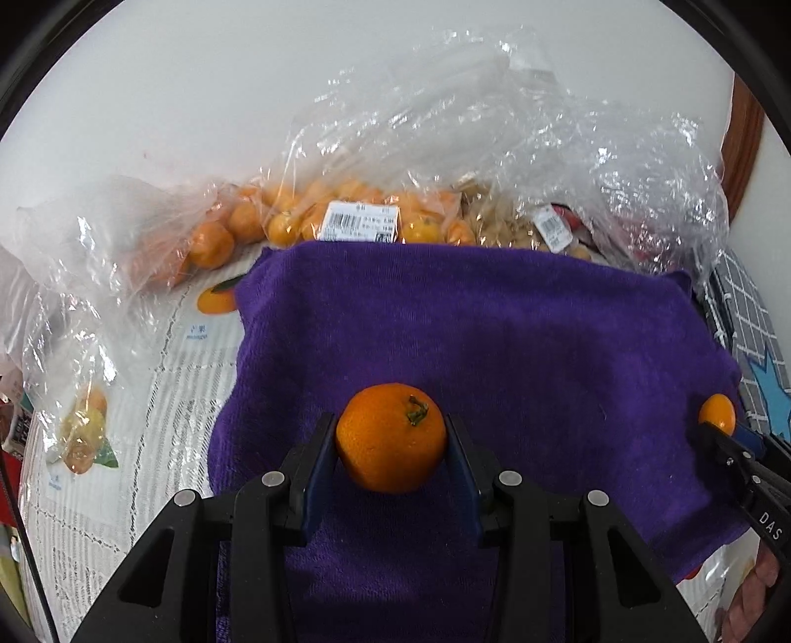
The real width of the large orange at (391, 438) is roughly 1.5 inches.
The green stem at (413, 416) has a depth from the camera of 4.0 inches.
The range from the camera to the large orange at (391, 438) is 3.8 inches.
The green stem at (413, 416) and the purple towel at (583, 371) are 5.1 inches apart.
